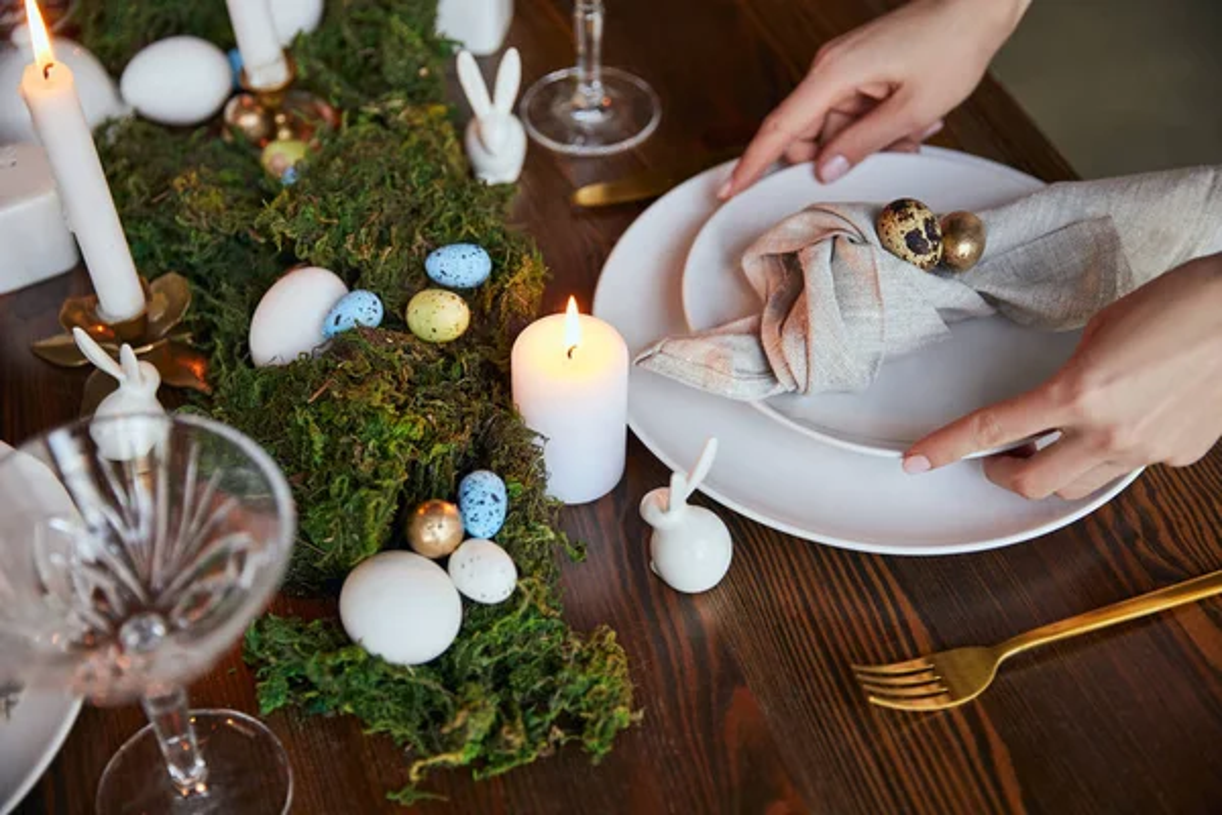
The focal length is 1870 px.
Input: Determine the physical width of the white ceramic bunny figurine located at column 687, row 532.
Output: ~1.4 inches
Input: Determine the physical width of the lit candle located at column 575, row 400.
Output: ~2.0 inches
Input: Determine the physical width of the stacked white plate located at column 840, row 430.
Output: ~10.2 inches
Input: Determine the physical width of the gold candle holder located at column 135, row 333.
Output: ~3.2 inches
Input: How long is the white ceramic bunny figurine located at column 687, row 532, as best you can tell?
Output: ~2.7 inches
